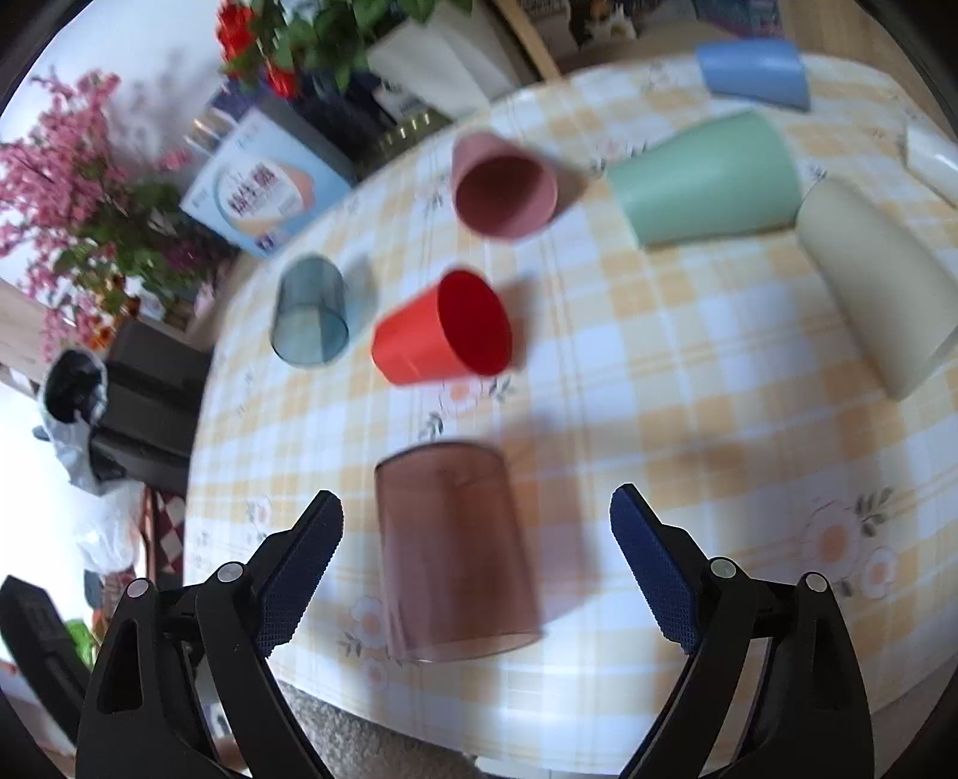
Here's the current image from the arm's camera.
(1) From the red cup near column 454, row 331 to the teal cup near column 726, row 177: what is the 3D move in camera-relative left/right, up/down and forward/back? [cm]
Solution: Right: 13.6 centimetres, up: 7.5 centimetres, back: 6.6 centimetres.
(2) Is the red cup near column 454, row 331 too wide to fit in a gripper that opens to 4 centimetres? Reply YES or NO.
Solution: YES.
